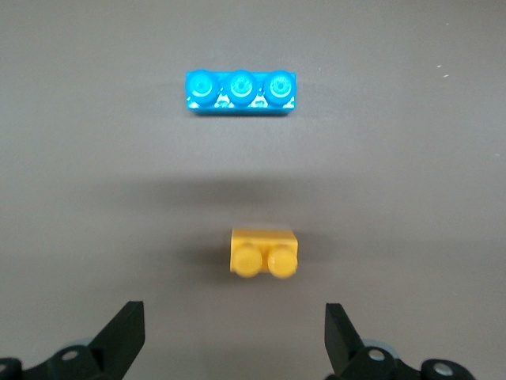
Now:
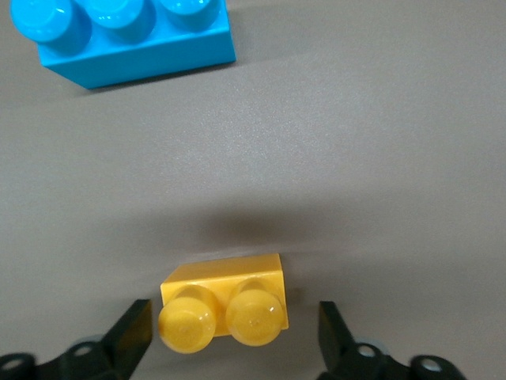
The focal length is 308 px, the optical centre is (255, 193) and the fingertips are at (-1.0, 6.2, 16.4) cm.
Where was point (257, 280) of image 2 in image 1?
[283, 244]
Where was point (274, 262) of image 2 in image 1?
[291, 235]
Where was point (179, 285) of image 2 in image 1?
[242, 241]
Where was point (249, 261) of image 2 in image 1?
[276, 233]
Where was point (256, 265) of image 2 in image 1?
[282, 236]
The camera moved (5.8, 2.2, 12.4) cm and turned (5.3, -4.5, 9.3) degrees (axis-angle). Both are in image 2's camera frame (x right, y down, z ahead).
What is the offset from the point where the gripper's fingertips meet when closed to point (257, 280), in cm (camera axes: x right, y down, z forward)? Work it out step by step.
Same point in image 1: (283, 244)
Lens distortion: small
Corrected for the turn = (283, 244) rotated by (-5.3, 4.5, -9.3) degrees = (319, 267)
Shift in x = 319 - 257 = 62 px
Pixels from centre = 319 - 255 = 64 px
Depth = (focal length × move right - pixels from centre × move ahead) / shift = (308 × 5.8 - 64 × 12.4) / 62 = (1786.4 - 793.6) / 62 = 992.8 / 62 = 16.0 cm
Right of the camera = (x - centre x) × depth / focal length = (257 - 255) × 16.0 / 308 = 0.1 cm
Down from the camera = (y - centre y) × depth / focal length = (280 - 193) × 16.0 / 308 = 4.5 cm
Offset = (right, down, depth) - fingertips = (0.1, 4.5, 16.0) - (-1.0, 6.2, 16.4) = (1.1, -1.7, -0.4) cm
Would the fingertips close on that exact spot? maybe
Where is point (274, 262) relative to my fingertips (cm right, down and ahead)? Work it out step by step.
Same point in image 1: (291, 235)
Lens distortion: small
Corrected for the turn = (291, 235) rotated by (-5.3, 4.5, -9.3) degrees = (325, 257)
Shift in x = 325 - 274 = 51 px
Pixels from centre = 325 - 255 = 70 px
Depth = (focal length × move right - pixels from centre × move ahead) / shift = (308 × 5.8 - 70 × 12.4) / 51 = (1786.4 - 868) / 51 = 918.4 / 51 = 18.0 cm
Right of the camera = (x - centre x) × depth / focal length = (274 - 255) × 18.0 / 308 = 1.1 cm
Down from the camera = (y - centre y) × depth / focal length = (262 - 193) × 18.0 / 308 = 4.0 cm
Offset = (right, down, depth) - fingertips = (1.1, 4.0, 18.0) - (-1.0, 6.2, 16.4) = (2.1, -2.2, 1.6) cm
Would the fingertips close on that exact spot? no
